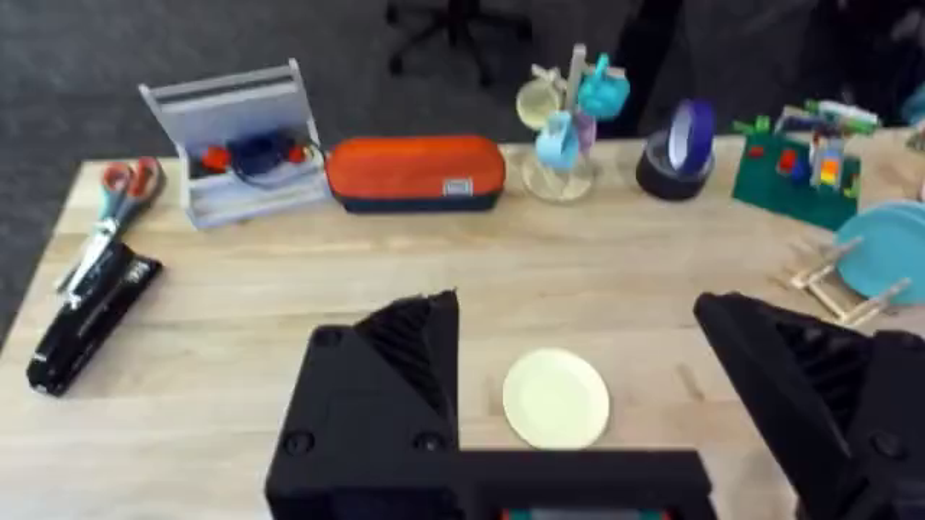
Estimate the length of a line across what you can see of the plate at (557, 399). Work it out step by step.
Physical size ~ 11.5 cm
Edge pixels: (503, 398), (609, 398)
Size in the image = 609 - 503 = 106 px
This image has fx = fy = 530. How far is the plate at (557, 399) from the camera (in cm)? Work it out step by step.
Depth = focal length * physical size / size in the image = 530 * 11.5 / 106 = 57.5 cm
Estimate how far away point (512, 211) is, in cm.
72.0
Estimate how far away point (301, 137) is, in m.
0.730
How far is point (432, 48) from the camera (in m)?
2.333
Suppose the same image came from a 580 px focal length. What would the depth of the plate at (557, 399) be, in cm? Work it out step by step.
Depth = focal length * physical size / size in the image = 580 * 11.5 / 106 = 62.9 cm
